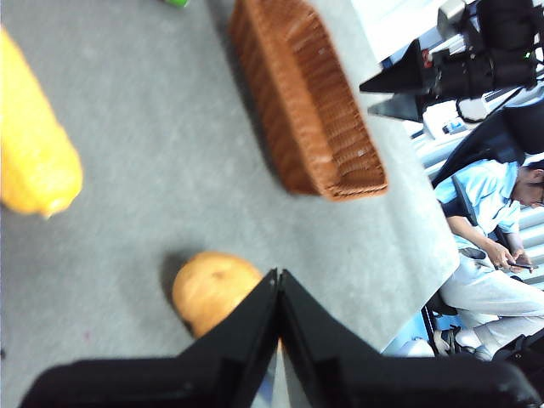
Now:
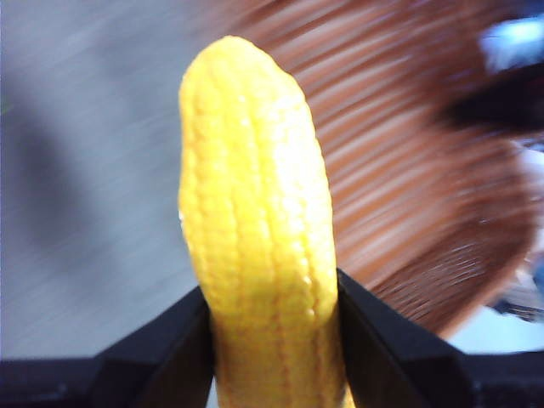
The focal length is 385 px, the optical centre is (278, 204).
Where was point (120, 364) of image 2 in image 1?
on the gripper
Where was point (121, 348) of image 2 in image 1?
on the gripper
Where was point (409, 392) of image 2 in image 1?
on the gripper
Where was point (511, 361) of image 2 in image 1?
on the gripper
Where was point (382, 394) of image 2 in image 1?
on the gripper
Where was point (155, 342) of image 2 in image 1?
on the gripper
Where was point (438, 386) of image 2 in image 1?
on the gripper
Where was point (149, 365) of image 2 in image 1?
on the gripper
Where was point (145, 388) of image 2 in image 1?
on the gripper
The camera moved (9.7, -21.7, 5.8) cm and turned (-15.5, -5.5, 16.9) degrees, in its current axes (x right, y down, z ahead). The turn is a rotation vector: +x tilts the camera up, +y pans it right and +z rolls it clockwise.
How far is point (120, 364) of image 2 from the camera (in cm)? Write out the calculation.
Same point in image 1: it moves with the camera, so can't triangulate
Estimated depth ≈ 7.5 cm
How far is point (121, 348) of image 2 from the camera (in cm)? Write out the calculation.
Same point in image 1: it moves with the camera, so can't triangulate
Estimated depth ≈ 8.0 cm
